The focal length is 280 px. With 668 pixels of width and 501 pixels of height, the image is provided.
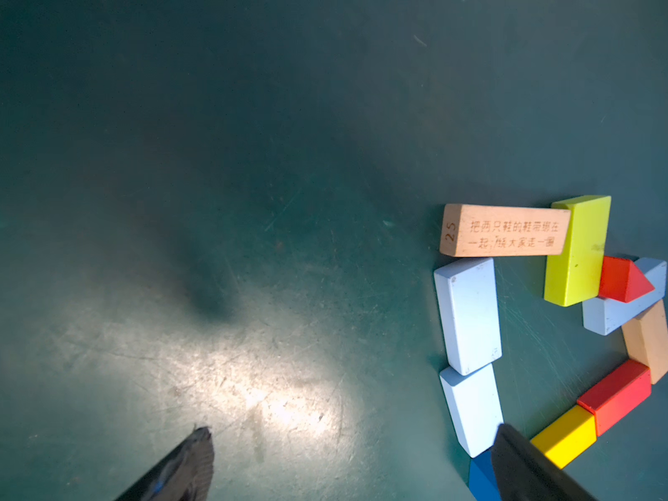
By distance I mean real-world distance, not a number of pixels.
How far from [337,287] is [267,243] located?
0.130 ft

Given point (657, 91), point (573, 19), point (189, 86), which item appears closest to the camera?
point (189, 86)

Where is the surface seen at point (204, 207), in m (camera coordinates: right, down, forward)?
(-0.052, -0.016, 0.120)

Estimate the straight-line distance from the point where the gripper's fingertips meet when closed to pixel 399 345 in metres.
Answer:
0.070

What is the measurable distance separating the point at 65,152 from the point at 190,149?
0.039m

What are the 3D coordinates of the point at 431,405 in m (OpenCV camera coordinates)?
(0.063, 0.093, 0.173)

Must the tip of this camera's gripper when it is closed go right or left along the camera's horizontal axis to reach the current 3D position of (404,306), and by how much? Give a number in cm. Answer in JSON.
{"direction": "right", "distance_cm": 3.2}

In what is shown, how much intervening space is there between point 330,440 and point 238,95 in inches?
6.68

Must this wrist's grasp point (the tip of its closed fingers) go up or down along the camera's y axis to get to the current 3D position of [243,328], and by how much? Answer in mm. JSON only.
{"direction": "up", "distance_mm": 18}

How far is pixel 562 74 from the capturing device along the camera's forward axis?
0.143 meters

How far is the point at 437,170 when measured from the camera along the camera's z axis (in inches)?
5.48

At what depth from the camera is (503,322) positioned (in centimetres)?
17.2

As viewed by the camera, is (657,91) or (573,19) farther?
(657,91)

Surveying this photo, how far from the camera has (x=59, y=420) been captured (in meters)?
0.125

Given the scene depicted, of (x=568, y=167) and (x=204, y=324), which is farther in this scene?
(x=568, y=167)

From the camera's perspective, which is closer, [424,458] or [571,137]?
[571,137]

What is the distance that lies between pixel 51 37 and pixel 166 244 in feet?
0.228

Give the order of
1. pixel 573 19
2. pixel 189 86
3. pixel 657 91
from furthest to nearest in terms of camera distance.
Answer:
1. pixel 657 91
2. pixel 573 19
3. pixel 189 86

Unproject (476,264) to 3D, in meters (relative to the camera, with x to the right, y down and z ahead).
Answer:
(0.075, 0.007, 0.141)

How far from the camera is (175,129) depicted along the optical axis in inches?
4.41

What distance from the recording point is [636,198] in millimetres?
176

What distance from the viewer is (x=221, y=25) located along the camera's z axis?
108mm

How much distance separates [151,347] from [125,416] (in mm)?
33

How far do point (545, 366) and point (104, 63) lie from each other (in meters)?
0.284

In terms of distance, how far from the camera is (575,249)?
15.3cm

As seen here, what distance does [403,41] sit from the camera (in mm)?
123

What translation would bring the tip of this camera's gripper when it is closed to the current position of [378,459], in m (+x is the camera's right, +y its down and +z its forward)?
(0.021, 0.071, 0.079)
